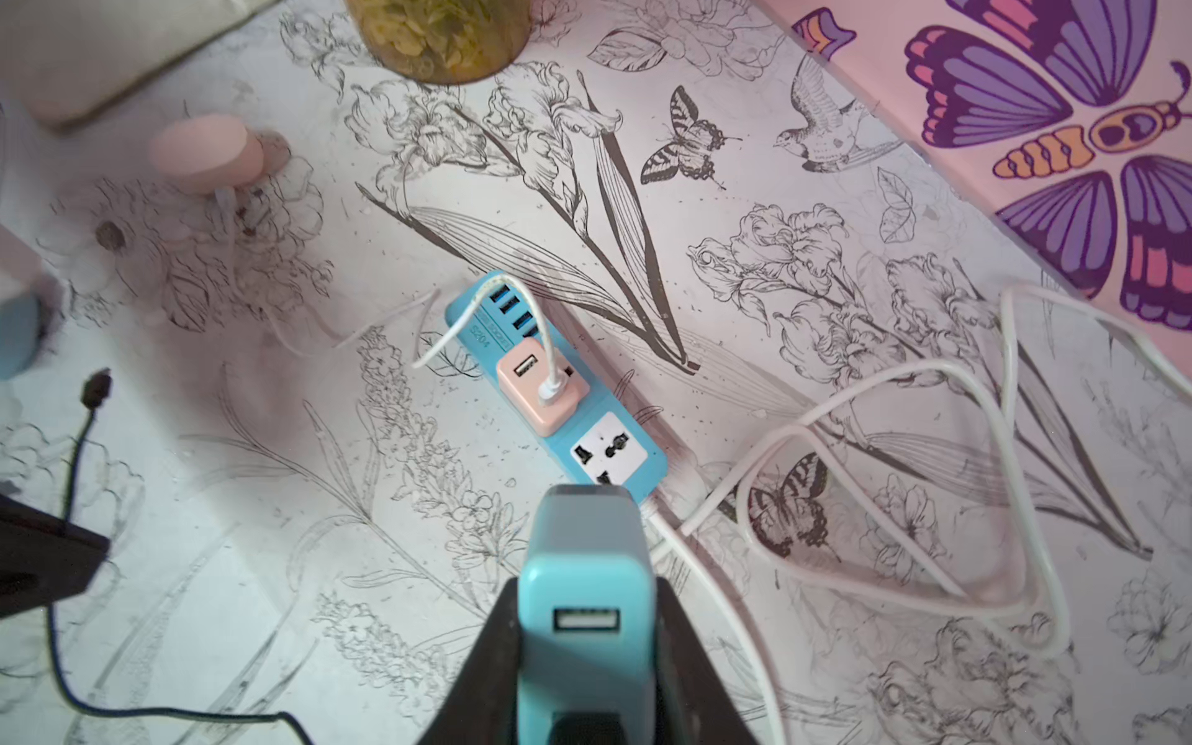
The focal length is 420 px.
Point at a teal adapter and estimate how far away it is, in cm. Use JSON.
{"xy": [585, 585], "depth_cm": 7.5}
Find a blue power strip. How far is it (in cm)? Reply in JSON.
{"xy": [503, 324], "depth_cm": 25.7}
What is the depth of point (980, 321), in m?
0.33
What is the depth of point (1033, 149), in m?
0.33
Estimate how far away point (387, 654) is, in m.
0.24
